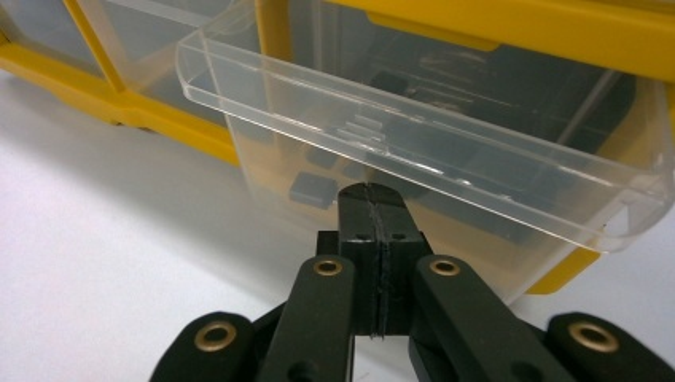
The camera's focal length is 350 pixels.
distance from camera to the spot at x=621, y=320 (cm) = 15
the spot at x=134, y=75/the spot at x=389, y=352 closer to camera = spot at x=389, y=352
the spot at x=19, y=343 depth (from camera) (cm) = 14
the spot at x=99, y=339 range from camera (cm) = 14
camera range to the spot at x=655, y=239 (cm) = 17
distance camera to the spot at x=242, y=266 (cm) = 17
